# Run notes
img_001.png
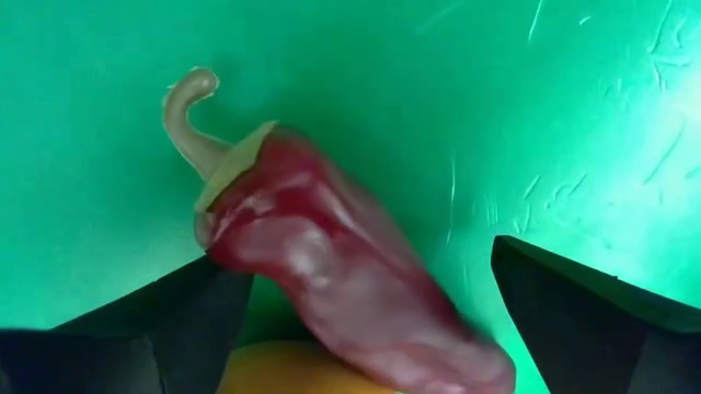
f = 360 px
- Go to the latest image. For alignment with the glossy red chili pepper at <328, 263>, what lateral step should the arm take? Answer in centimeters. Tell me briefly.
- 1.5 centimeters left, approximately.
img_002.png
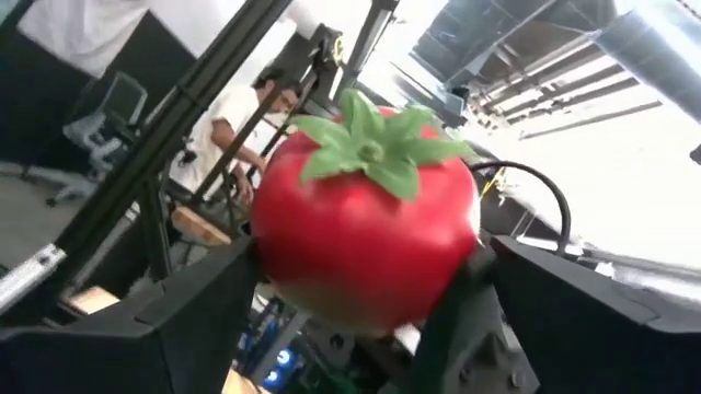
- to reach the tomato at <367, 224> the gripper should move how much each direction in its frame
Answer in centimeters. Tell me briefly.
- Travel 0.6 centimeters left, 1.9 centimeters up and 1.7 centimeters back.
